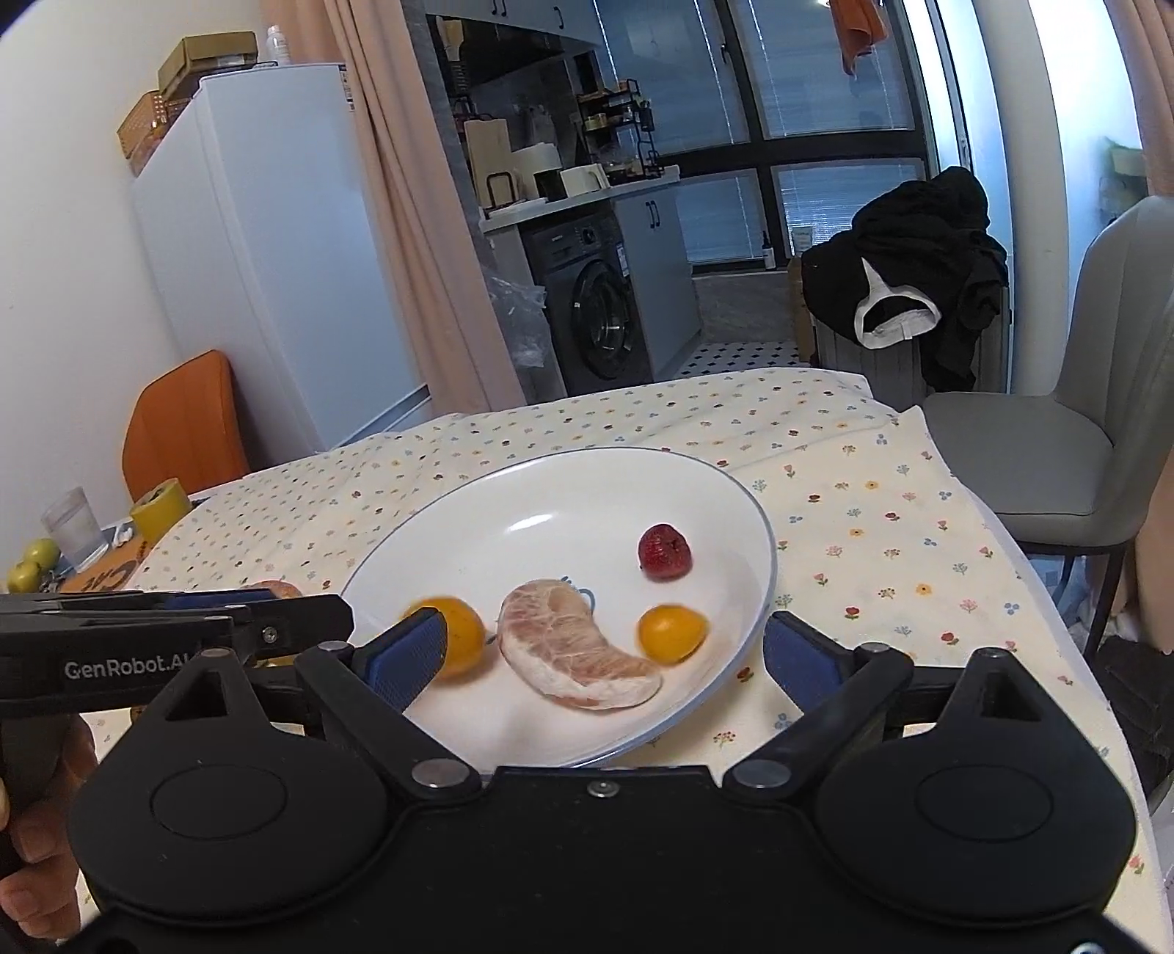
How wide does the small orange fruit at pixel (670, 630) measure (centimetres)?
around 2.5 centimetres

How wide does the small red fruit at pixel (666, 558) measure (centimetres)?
around 2.4 centimetres

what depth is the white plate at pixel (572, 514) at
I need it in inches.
around 12.0 inches

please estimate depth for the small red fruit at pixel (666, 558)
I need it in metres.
around 0.247 metres

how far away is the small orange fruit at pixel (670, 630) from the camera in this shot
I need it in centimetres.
around 20.7 centimetres

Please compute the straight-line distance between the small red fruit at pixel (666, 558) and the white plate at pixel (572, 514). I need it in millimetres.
around 75 millimetres

